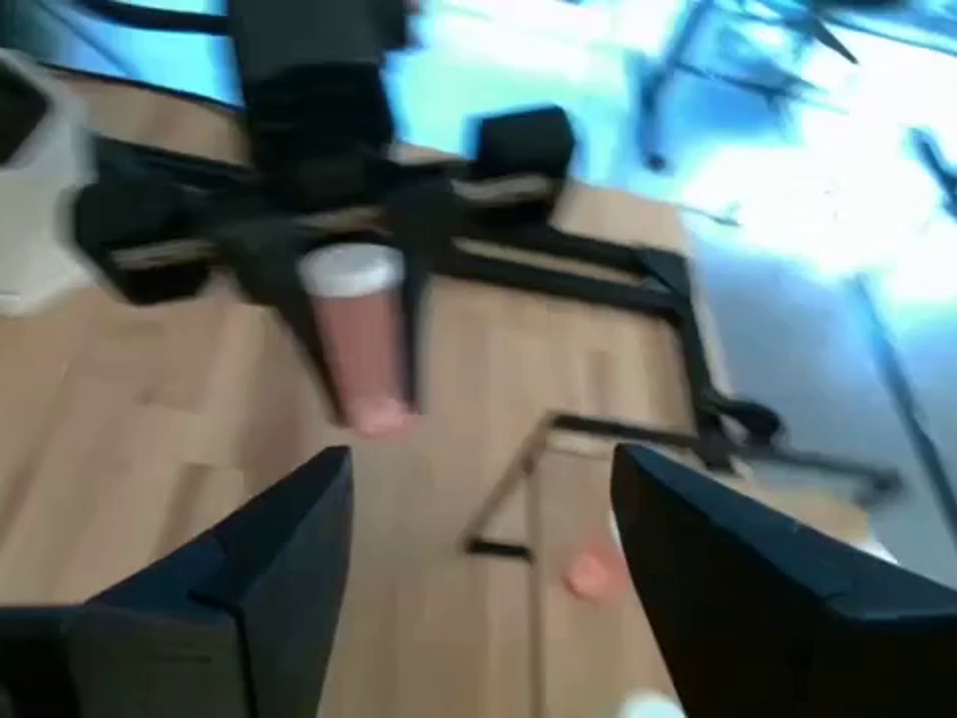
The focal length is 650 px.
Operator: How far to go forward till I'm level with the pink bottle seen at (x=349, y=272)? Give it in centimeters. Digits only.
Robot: 12.7
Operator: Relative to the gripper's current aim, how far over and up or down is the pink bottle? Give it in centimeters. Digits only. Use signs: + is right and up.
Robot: (-3.9, +0.5)
